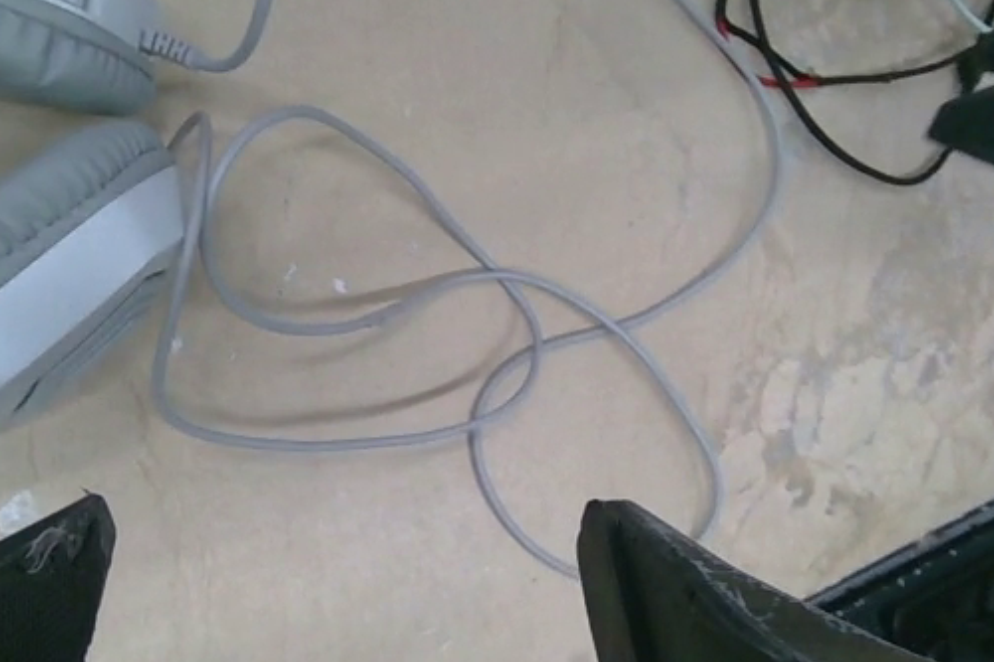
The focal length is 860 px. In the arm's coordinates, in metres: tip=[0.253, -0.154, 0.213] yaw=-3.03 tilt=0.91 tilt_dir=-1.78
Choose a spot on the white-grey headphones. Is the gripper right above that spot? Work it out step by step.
White-grey headphones: pixel (0, 275)
Spot straight below the gripper: (188, 441)
Offset right in the image ≈ -0.064 m
Offset up in the image ≈ 0.050 m
Image right, in the arm's axes = (cos(yaw), sin(yaw)) = (cos(-3.03), sin(-3.03)) = (-0.994, -0.111)
Image up, in the arm's axes = (-sin(yaw), cos(yaw)) = (0.111, -0.994)
Move = offset right × image right + offset up × image up = -0.064 × (-0.994, -0.111) + 0.050 × (0.111, -0.994) = (0.069, -0.043) m
Target = tip + move = (0.253, -0.154) + (0.069, -0.043) = (0.322, -0.197) m
Length of the move = √(0.069² + (-0.043)²) = 0.081 m
Lined up (within 0.02 m)? 0.081 ≥ 0.02, so no
